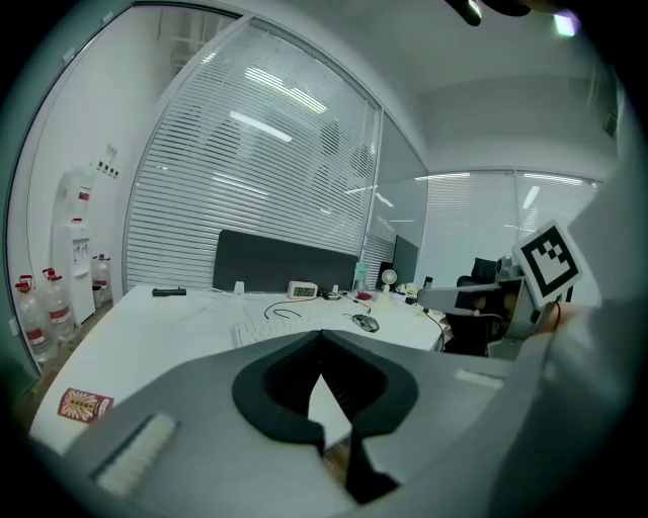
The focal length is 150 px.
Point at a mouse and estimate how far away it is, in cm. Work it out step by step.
Location: (367, 323)
Endpoints: (351, 315), (379, 329)
Size in the image = sqrt((379 - 351)^2 + (329 - 315)^2) = 31 px
Real size: about 11.6 cm
Depth = focal length * real size / size in the image = 150 * 11.6 / 31 = 56.1 cm
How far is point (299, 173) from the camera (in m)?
0.714
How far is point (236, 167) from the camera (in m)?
0.532
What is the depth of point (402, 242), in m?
1.132
